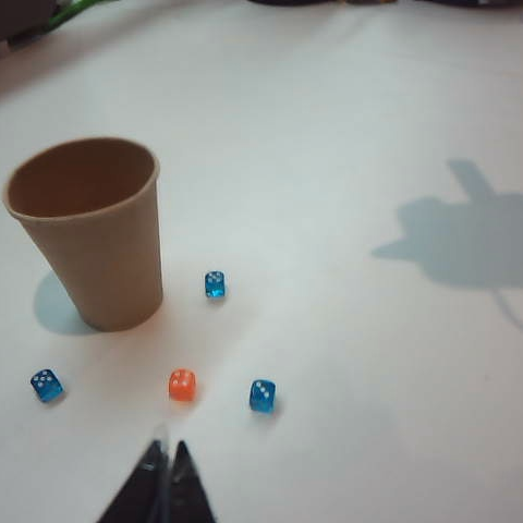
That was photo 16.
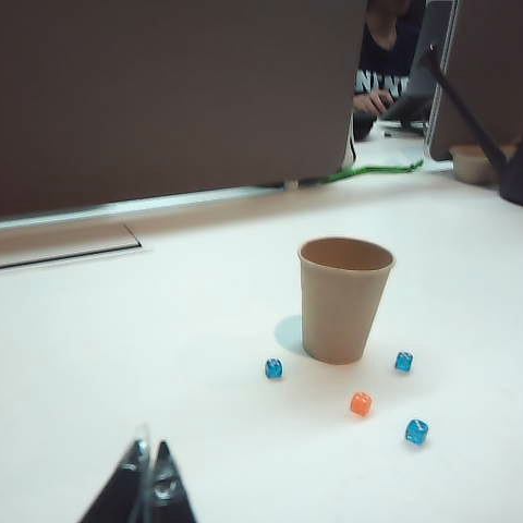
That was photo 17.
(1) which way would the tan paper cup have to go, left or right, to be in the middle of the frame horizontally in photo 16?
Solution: Right
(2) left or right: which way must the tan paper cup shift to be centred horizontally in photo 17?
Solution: Left
